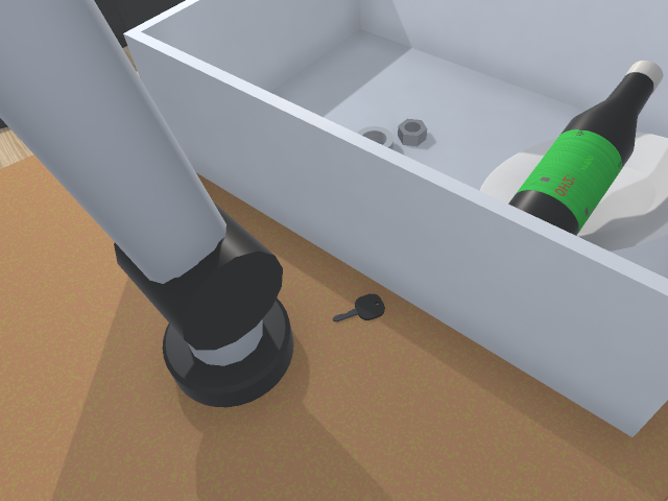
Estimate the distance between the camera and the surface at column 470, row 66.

31.5 in.

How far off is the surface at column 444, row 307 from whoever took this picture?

20.4 in.

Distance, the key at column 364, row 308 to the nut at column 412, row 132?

11.0 in.

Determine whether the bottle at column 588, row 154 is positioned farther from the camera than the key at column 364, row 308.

No.

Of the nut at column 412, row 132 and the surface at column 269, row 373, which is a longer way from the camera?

The nut at column 412, row 132.

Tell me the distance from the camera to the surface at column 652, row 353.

15.0 in.

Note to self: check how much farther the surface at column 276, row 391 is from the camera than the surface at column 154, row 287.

4.3 in.

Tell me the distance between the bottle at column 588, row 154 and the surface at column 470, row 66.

15.5 in.

